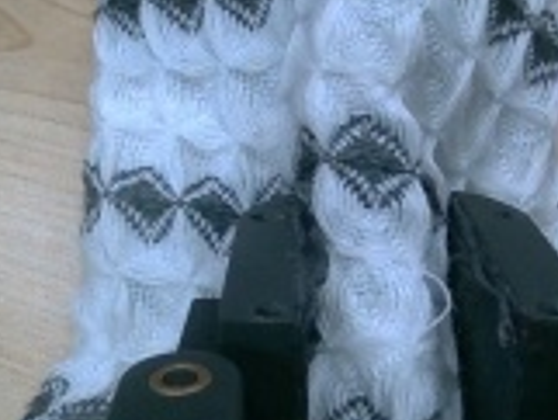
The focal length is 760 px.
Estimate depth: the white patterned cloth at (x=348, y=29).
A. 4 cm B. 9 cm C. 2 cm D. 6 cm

B. 9 cm

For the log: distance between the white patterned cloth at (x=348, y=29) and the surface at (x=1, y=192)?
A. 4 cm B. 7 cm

B. 7 cm

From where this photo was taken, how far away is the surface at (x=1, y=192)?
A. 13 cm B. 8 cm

A. 13 cm

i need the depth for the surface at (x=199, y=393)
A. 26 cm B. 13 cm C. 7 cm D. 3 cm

C. 7 cm

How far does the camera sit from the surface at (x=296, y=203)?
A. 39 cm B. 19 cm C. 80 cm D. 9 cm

D. 9 cm

